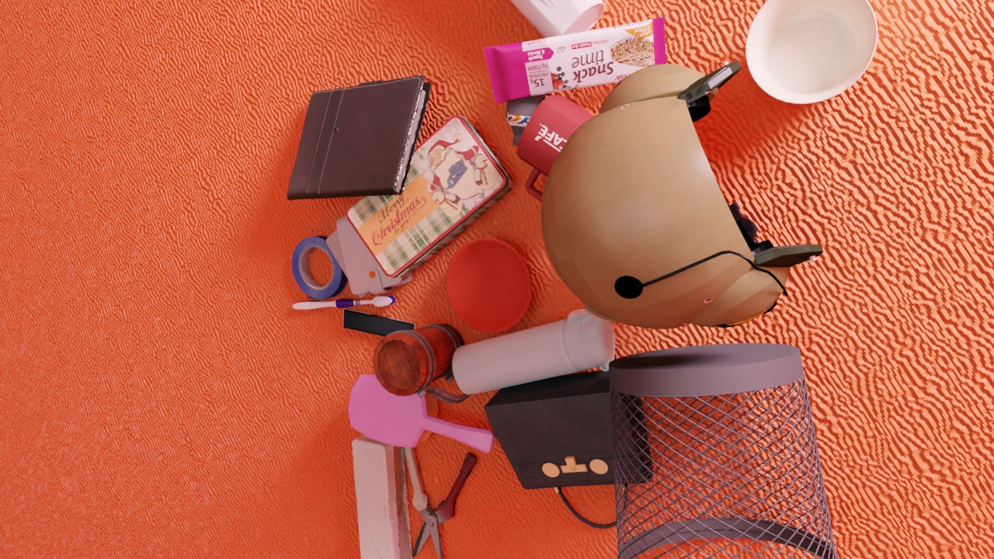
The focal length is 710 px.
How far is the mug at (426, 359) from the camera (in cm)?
92.3
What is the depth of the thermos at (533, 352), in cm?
87.9
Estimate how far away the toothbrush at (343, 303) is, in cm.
103.8
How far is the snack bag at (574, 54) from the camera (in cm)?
79.3
